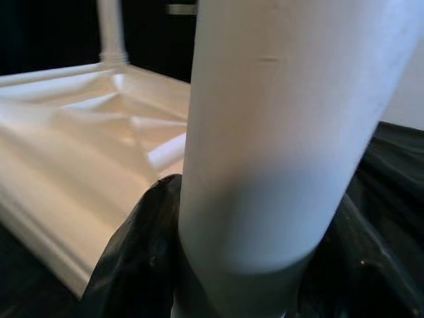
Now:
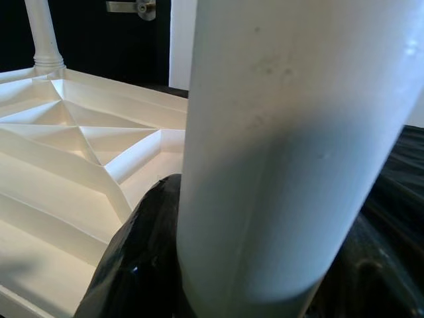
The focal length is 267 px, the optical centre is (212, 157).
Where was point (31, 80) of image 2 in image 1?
[98, 74]
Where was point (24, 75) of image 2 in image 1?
[93, 69]
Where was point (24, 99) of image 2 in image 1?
[90, 90]
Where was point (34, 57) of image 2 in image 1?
[102, 54]
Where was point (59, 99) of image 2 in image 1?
[118, 92]
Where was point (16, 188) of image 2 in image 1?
[72, 165]
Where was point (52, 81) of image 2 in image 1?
[115, 75]
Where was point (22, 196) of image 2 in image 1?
[76, 172]
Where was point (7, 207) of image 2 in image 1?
[63, 180]
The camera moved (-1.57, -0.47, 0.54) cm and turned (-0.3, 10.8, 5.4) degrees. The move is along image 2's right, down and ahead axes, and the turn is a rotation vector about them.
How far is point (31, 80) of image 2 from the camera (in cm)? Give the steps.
In image 1: (98, 74)
Lens distortion: small
Without the rotation = (98, 74) rotated by (0.3, -10.8, -5.4) degrees = (24, 78)
Parallax in x = 24 − 31 = -7 px, too small to triangulate
Depth ≈ 41.8 cm
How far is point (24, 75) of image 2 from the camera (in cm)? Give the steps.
In image 1: (93, 69)
Lens distortion: small
Without the rotation = (93, 69) rotated by (0.3, -10.8, -5.4) degrees = (17, 73)
Parallax in x = 17 − 24 = -7 px, too small to triangulate
Depth ≈ 41.5 cm
